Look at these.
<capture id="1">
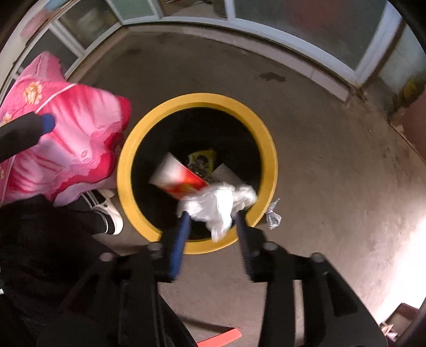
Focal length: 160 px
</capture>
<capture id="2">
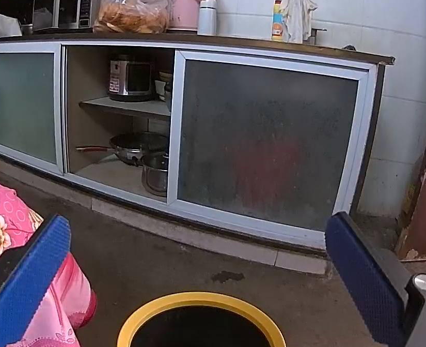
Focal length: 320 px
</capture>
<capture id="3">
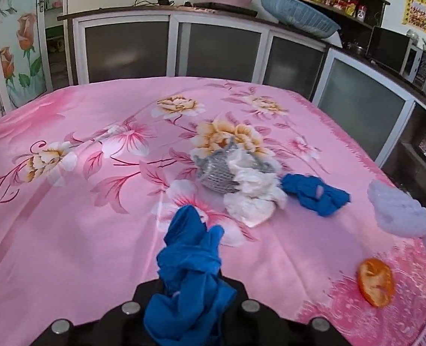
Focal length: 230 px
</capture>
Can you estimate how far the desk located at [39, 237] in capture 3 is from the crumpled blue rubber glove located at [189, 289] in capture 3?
My estimate is 17.3 cm.
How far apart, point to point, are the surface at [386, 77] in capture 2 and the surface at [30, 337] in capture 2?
Looks like 148.4 cm.
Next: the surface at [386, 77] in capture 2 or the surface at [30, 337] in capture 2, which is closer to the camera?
The surface at [30, 337] in capture 2 is closest.
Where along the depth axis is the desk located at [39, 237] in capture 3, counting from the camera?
The depth is 16.0 cm.
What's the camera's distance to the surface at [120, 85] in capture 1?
Looks like 73.1 cm.
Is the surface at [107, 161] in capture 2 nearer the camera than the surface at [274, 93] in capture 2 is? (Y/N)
N
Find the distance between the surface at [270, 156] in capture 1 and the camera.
The surface at [270, 156] in capture 1 sits about 23.2 cm away.
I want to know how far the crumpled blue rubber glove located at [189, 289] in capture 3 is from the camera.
Maybe 7.4 cm.
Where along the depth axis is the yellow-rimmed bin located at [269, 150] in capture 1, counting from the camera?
Roughly 23.5 cm from the viewpoint.
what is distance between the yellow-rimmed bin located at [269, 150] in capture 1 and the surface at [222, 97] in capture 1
It comes to 12.4 cm.
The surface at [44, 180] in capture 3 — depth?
It's roughly 20.7 cm from the lens.
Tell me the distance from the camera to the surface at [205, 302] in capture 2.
Roughly 57.5 cm.
